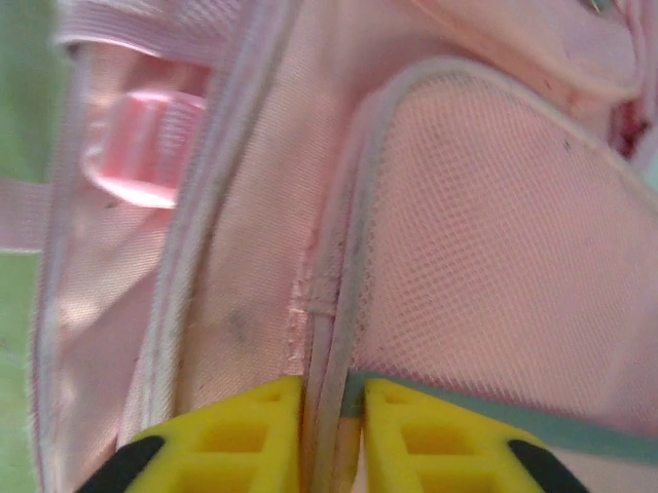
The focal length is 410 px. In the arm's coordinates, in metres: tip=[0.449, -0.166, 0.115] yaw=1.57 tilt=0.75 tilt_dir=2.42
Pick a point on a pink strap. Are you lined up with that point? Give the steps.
Pink strap: pixel (24, 199)
Going straight down, the gripper lands at: (333, 372)
Error right in the image: about -0.071 m
Error up in the image: about 0.047 m
Image right, in the arm's axes = (cos(yaw), sin(yaw)) = (cos(1.57), sin(1.57)) = (0.001, 1.000)
Image up, in the arm's axes = (-sin(yaw), cos(yaw)) = (-1.000, 0.001)
Move = error right * image right + error up * image up = -0.071 * (0.001, 1.000) + 0.047 * (-1.000, 0.001) = (-0.047, -0.071) m
New position = tip + move = (0.449, -0.166) + (-0.047, -0.071) = (0.402, -0.237) m
Distance to move = sqrt((-0.047)^2 + (-0.071)^2) = 0.085 m
Lined up (within 0.02 m)? 0.085 >= 0.02, so no
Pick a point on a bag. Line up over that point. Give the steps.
Bag: pixel (309, 158)
Going straight down, the gripper lands at: (333, 372)
Error right in the image: about 0.000 m
Error up in the image: about 0.054 m
Image right, in the arm's axes = (cos(yaw), sin(yaw)) = (cos(1.57), sin(1.57)) = (0.001, 1.000)
Image up, in the arm's axes = (-sin(yaw), cos(yaw)) = (-1.000, 0.001)
Move = error right * image right + error up * image up = 0.000 * (0.001, 1.000) + 0.054 * (-1.000, 0.001) = (-0.054, 0.000) m
New position = tip + move = (0.449, -0.166) + (-0.054, 0.000) = (0.395, -0.166) m
Distance to move = sqrt((-0.054)^2 + 0.000^2) = 0.054 m
Lined up to begin with (within 0.02 m)? 0.054 >= 0.02, so no
